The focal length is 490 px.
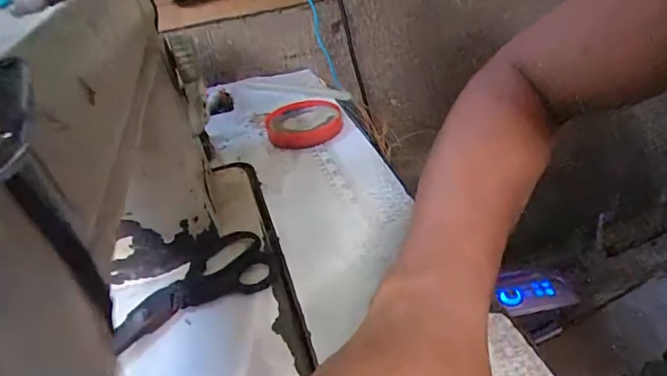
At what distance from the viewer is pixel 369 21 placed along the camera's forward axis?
2.720 ft

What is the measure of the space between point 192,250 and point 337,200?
0.423 feet

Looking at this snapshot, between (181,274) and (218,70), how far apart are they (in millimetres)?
533

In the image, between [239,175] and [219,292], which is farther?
[239,175]

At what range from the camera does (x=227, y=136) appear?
0.573 metres

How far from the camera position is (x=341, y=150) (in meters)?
0.503

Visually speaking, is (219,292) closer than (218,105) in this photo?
Yes

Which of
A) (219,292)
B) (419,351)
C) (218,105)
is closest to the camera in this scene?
(419,351)

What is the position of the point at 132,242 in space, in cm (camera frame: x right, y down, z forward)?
(-14.6, 3.9, 35.2)

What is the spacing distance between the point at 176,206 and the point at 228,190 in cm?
12.0

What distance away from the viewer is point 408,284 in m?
0.249

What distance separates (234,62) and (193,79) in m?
0.466

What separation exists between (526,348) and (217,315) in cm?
19.7

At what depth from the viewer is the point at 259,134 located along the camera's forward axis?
22.10 inches

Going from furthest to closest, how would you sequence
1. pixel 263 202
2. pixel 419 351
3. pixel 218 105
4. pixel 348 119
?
pixel 218 105, pixel 348 119, pixel 263 202, pixel 419 351

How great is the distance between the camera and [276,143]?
1.746 ft

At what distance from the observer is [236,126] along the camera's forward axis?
0.593 metres

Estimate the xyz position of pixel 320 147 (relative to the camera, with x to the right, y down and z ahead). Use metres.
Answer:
(-0.014, -0.042, 0.508)

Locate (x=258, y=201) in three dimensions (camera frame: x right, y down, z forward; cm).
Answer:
(-7.0, 1.2, 45.4)

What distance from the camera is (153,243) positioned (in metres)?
0.359

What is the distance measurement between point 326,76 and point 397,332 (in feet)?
2.465

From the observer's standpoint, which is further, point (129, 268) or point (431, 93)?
point (431, 93)

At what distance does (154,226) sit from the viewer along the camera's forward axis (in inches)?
13.87
